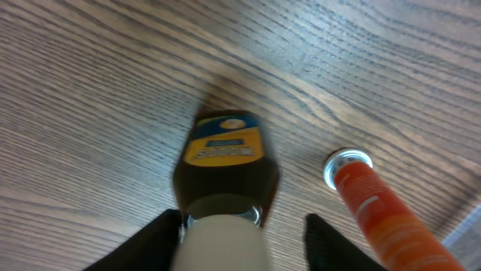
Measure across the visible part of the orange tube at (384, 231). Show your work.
True size ~ 2.5 cm
Endpoints: (370, 244), (408, 209)
Size in pixels = sqrt((408 - 370)**2 + (244 - 209)**2) = 52 px
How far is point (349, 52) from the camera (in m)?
0.14
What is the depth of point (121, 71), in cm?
14.6
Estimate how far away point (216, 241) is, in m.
0.07
